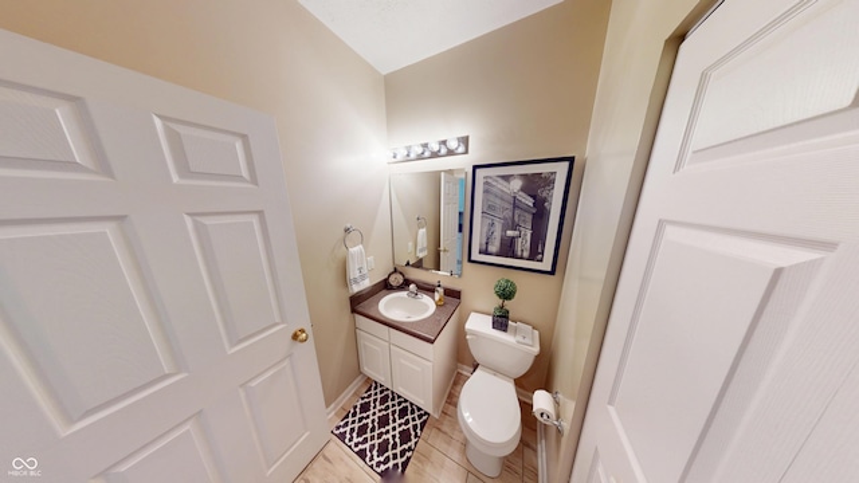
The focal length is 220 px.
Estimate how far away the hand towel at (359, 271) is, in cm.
153.9
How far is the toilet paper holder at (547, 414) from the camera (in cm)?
97.5
